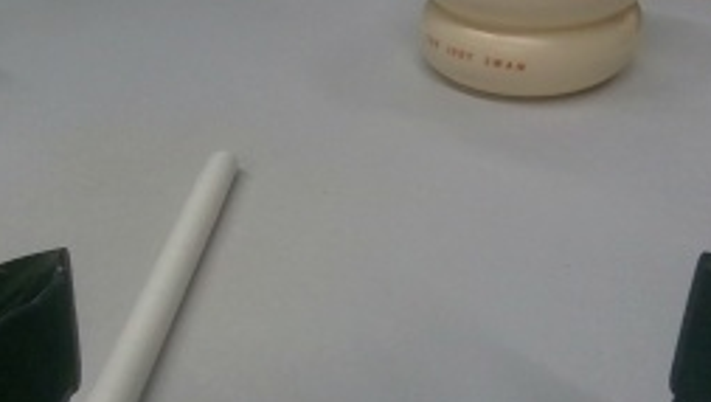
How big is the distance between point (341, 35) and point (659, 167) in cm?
19.5

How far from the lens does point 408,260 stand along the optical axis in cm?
20.8

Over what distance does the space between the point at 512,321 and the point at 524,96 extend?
13.6 centimetres

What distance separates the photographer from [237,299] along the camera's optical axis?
19.7 cm

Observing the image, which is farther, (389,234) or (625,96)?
(625,96)

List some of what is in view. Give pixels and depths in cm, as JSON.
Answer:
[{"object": "pen", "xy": [150, 324], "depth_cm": 17.8}]

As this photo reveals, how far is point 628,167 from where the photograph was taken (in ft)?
0.809

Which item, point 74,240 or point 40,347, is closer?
point 40,347

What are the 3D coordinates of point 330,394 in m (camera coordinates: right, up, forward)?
(-0.007, -0.054, 0.166)

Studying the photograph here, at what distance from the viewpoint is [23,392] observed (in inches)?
2.69

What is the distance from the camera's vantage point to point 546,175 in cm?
24.4

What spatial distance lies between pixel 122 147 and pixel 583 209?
0.198 meters

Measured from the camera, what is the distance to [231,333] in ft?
0.607

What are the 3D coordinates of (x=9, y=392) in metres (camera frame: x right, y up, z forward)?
(-0.040, -0.022, 0.066)

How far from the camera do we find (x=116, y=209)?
0.239 meters

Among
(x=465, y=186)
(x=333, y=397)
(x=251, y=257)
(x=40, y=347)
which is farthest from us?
(x=465, y=186)

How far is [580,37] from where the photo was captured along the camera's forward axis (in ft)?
0.883
